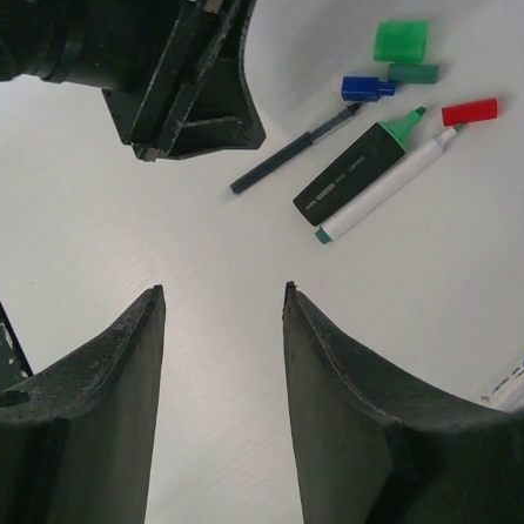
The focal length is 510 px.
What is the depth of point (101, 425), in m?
0.070
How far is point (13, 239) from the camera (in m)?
0.434
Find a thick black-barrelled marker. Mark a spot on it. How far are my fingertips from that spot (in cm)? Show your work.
Where the fingertips would meet: pixel (224, 299), depth ≈ 14.9 cm
Thick black-barrelled marker: pixel (373, 154), depth ≈ 31.4 cm
Forward = object depth − fingertip depth = 31.4 − 14.9 = 16.5 cm
Right of the fingertips ≈ 9.0 cm
Down from the fingertips ≈ -7.1 cm
Distance = √(forward² + right² + down²) = √(16.5² + 9.0² + (-7.1)²) = 20.1 cm
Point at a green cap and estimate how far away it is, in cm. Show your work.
Pixel: (400, 41)
Edges: (375, 42), (425, 42)
Size in the image = 425 − 375 = 50 px
True size ≈ 3.1 cm
Depth = focal length × true size ÷ size in the image = 510 × 3.1 ÷ 50 = 31.6 cm
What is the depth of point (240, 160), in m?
0.363
